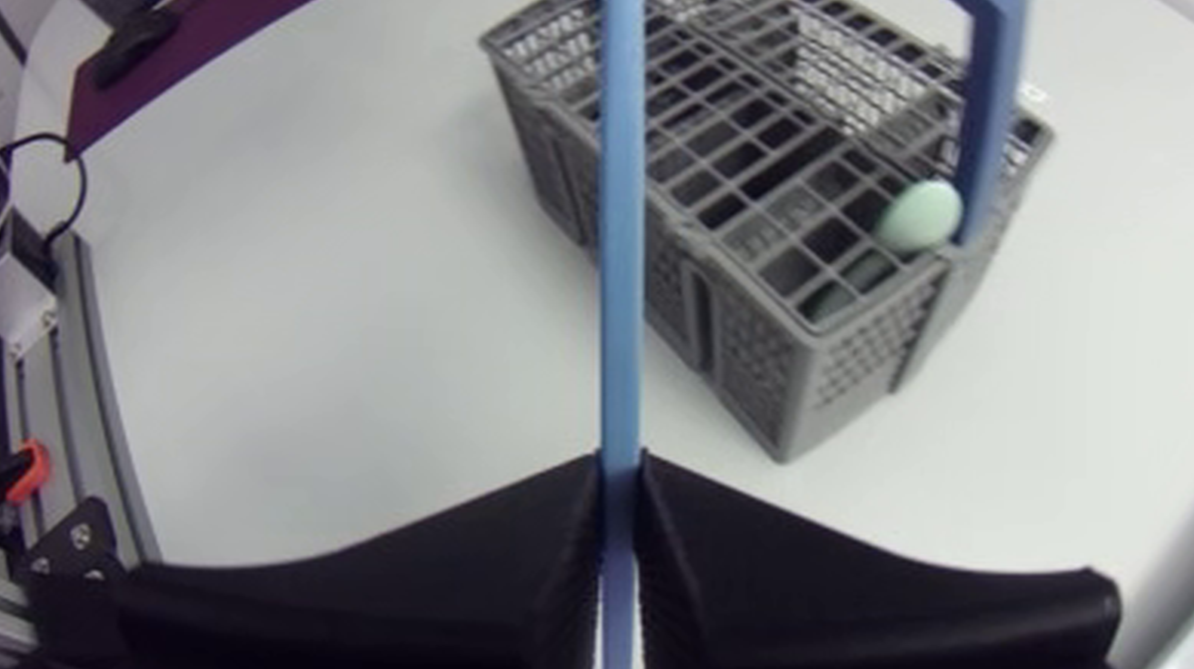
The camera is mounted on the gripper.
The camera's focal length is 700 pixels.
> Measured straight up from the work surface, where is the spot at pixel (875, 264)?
0.117 meters
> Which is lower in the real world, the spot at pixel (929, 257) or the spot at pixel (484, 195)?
The spot at pixel (484, 195)
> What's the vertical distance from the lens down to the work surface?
0.299 meters
